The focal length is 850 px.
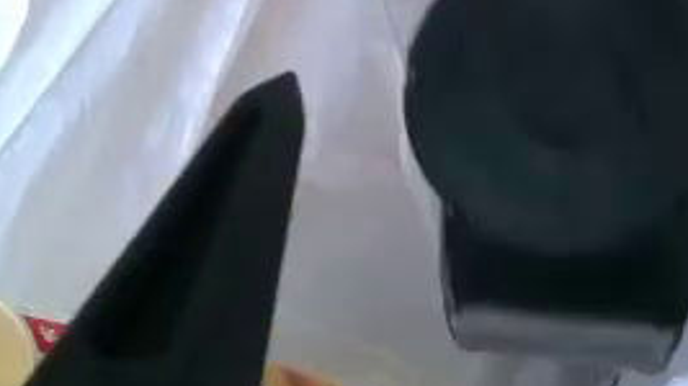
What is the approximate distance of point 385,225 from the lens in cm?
21.0

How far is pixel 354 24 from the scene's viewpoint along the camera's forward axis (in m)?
0.216

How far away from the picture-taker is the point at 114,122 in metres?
0.232

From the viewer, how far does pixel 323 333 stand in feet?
0.709

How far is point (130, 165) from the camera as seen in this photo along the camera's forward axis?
23.7 centimetres

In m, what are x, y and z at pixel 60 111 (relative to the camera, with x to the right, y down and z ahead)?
(-0.070, -0.021, 0.226)

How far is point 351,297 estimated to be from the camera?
8.34 inches

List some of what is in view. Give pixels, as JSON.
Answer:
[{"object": "dark pump bottle", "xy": [563, 122]}]

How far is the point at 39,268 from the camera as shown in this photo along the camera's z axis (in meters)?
0.237

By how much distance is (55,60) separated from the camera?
221 millimetres

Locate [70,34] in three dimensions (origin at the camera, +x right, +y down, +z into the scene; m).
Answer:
(-0.066, -0.040, 0.219)
